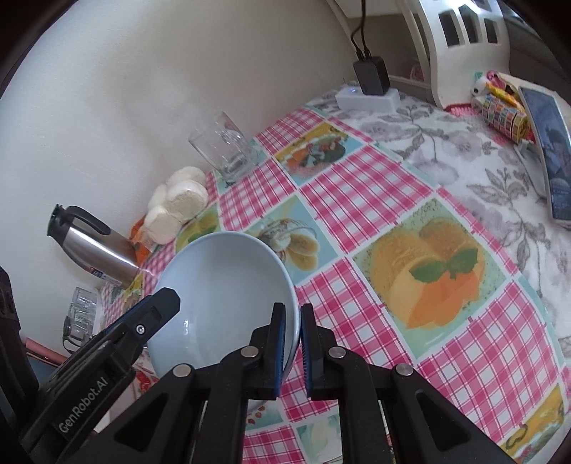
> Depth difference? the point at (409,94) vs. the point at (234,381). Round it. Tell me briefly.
0.23 metres behind.
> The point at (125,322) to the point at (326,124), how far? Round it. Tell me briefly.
About 0.39 metres apart.
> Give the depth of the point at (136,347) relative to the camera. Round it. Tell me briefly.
Estimated at 0.09 metres.
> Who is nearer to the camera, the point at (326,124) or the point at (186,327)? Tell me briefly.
The point at (186,327) is closer to the camera.
